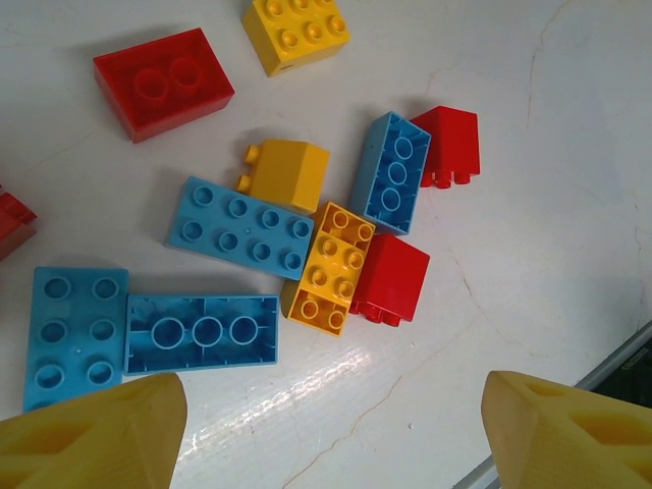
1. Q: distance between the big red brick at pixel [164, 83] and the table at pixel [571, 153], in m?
0.333 metres.
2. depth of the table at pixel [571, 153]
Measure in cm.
34.6 centimetres.
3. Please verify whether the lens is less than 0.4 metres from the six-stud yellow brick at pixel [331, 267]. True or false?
True.
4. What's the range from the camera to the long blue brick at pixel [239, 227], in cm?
18.4 centimetres.
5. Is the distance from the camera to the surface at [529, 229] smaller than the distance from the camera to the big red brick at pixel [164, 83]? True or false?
False.
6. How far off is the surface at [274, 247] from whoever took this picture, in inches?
7.5 inches.
